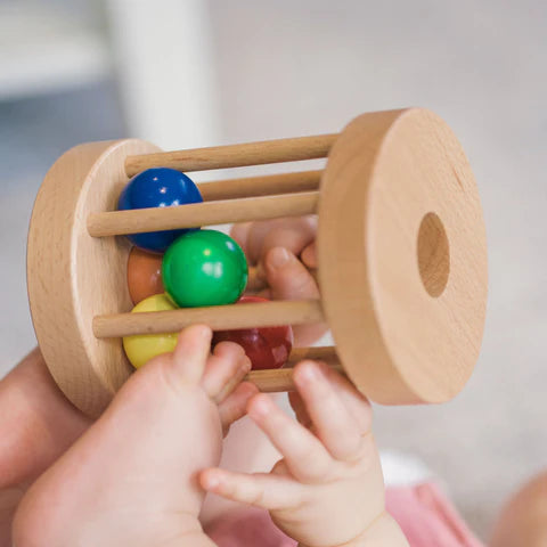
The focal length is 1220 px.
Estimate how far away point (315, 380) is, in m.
0.334
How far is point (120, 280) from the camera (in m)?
0.382
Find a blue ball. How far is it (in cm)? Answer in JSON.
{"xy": [158, 197], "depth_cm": 37.0}
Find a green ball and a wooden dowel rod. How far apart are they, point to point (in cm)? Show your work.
Green ball: at (204, 269), depth ≈ 36.0 cm
Wooden dowel rod: at (202, 214), depth ≈ 34.4 cm
Offset across the image ≈ 1.5 cm
Depth offset = 36.0 - 34.4 = 1.6 cm
Distance = sqrt(offset across the image^2 + depth offset^2) = sqrt(1.5^2 + 1.6^2) = 2.2 cm
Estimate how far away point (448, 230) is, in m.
0.356
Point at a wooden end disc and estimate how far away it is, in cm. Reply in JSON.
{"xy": [402, 256], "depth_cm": 32.3}
